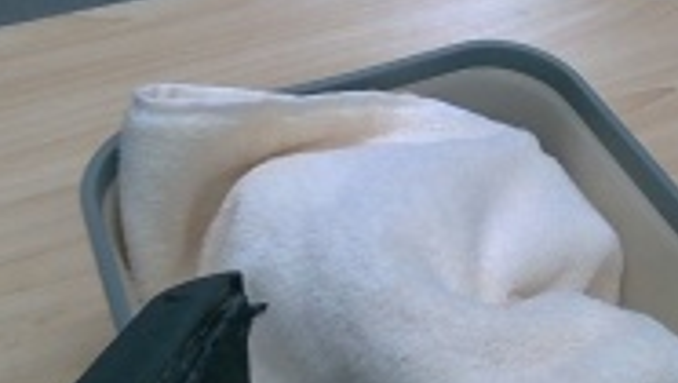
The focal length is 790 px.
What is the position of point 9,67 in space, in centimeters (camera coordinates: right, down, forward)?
(-17.6, -6.5, 45.3)

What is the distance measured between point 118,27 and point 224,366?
42.0 cm

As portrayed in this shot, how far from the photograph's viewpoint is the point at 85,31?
47.6 cm

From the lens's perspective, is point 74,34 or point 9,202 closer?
point 9,202

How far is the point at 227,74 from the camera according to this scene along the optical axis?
45.2cm

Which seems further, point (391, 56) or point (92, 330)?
point (391, 56)

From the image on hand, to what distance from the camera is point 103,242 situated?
25.6 cm

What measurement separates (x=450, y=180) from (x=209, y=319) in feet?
0.587

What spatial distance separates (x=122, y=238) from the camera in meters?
0.280

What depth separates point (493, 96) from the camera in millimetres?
340

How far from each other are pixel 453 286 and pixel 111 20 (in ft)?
1.079

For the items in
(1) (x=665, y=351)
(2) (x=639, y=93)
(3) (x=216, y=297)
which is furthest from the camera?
(2) (x=639, y=93)

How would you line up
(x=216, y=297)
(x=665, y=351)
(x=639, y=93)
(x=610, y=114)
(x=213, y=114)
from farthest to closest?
(x=639, y=93), (x=610, y=114), (x=213, y=114), (x=665, y=351), (x=216, y=297)

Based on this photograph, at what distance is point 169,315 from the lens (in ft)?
0.291

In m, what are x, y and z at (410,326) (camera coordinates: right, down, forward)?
(0.018, 0.034, 0.198)

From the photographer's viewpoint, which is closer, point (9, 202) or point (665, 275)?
point (665, 275)

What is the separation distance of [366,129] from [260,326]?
0.103 m

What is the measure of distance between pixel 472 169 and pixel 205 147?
91mm

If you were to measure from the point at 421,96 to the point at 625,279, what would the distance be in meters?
0.111

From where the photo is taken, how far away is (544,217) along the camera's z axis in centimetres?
27.6

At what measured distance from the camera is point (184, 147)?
27.2cm

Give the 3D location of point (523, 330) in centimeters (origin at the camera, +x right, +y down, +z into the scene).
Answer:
(4.8, 3.6, 19.9)

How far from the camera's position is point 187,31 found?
47.8 centimetres
